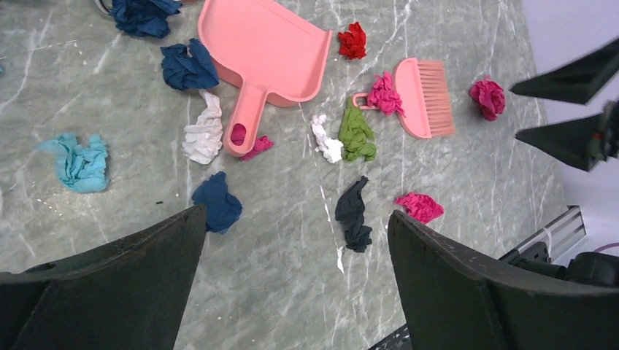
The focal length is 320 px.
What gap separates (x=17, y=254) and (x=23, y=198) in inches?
1.65

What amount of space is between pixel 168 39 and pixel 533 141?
43.0 centimetres

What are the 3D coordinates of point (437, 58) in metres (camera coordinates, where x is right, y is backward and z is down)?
(0.207, -0.503, -0.190)

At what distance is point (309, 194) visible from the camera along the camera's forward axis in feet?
1.201

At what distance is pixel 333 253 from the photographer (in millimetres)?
375

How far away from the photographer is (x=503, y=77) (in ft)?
1.959

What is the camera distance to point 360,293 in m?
0.389

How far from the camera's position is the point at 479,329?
68 millimetres

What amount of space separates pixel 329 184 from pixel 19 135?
289 millimetres

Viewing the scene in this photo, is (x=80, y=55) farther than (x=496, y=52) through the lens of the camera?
No

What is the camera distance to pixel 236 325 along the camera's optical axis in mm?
311

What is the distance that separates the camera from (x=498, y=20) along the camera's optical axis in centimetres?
60.8

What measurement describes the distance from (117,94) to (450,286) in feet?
0.994

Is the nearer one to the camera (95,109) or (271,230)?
(95,109)

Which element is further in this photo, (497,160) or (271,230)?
(497,160)

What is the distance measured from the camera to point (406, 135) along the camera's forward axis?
0.452 metres

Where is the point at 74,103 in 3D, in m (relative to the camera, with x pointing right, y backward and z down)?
(-0.197, -0.262, -0.061)
